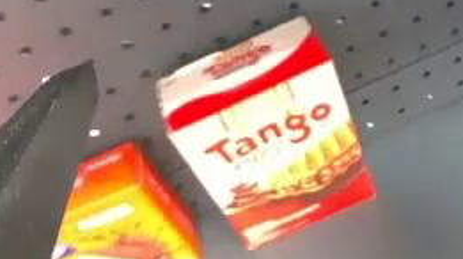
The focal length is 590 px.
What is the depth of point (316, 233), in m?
0.39
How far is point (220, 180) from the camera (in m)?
0.32
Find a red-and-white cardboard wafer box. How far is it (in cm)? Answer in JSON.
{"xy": [263, 133], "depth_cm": 30.8}
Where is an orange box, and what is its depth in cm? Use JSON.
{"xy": [128, 236], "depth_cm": 34.1}
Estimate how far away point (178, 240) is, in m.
0.36
